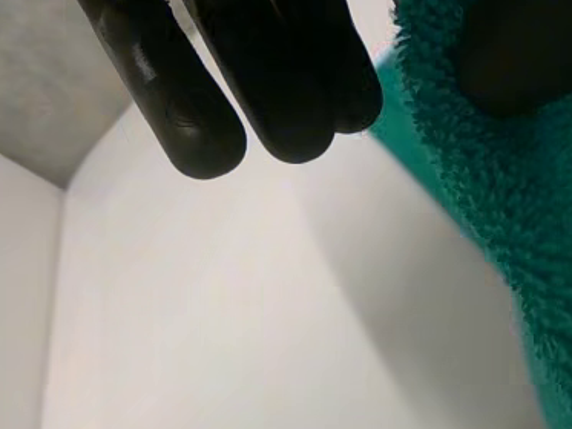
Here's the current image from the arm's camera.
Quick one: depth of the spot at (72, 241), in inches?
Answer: approx. 22.2 inches
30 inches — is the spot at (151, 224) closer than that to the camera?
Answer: yes
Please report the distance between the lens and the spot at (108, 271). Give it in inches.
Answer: approx. 18.1 inches
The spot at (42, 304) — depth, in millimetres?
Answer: approx. 504 millimetres
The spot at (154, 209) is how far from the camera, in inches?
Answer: approx. 18.1 inches
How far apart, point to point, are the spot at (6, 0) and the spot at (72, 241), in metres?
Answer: approx. 0.246 metres
